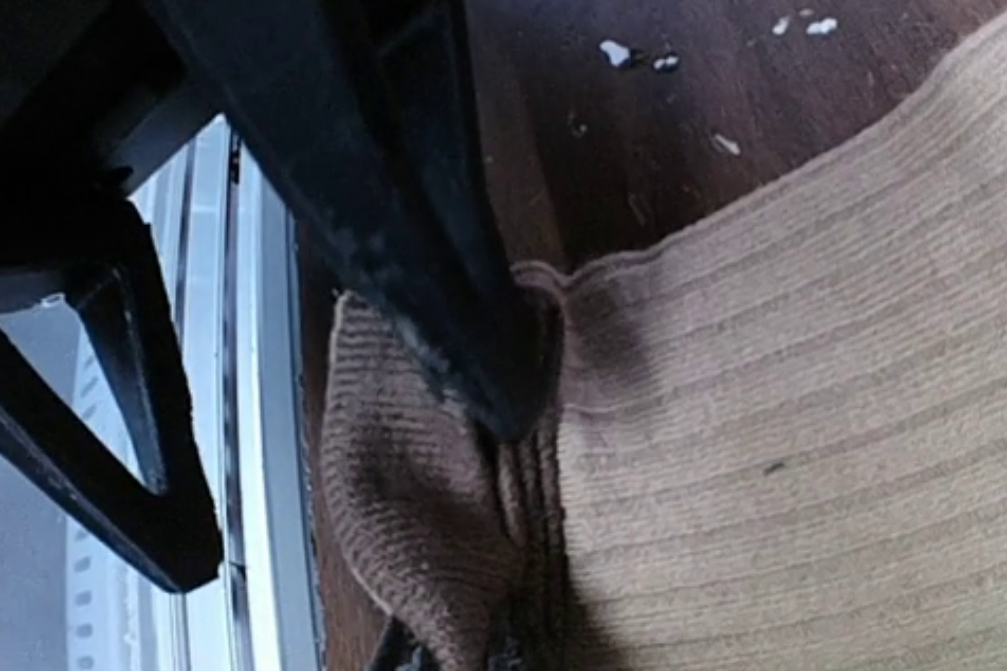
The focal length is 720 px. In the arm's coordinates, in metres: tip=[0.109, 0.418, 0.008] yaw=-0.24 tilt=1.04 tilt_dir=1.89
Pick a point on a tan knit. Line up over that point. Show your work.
Tan knit: pixel (838, 439)
Spot straight below the gripper: (488, 631)
Error right in the image: about 0.053 m
Error up in the image: about 0.021 m
Image right, in the arm's axes = (cos(yaw), sin(yaw)) = (cos(-0.24), sin(-0.24)) = (0.971, -0.238)
Image up, in the arm's axes = (-sin(yaw), cos(yaw)) = (0.238, 0.971)
Move = error right * image right + error up * image up = 0.053 * (0.971, -0.238) + 0.021 * (0.238, 0.971) = (0.056, 0.008) m
New position = tip + move = (0.109, 0.418) + (0.056, 0.008) = (0.165, 0.426) m
Length of the move = sqrt(0.056^2 + 0.008^2) = 0.057 m
Already lined up (within 0.02 m)? 0.057 >= 0.02, so no
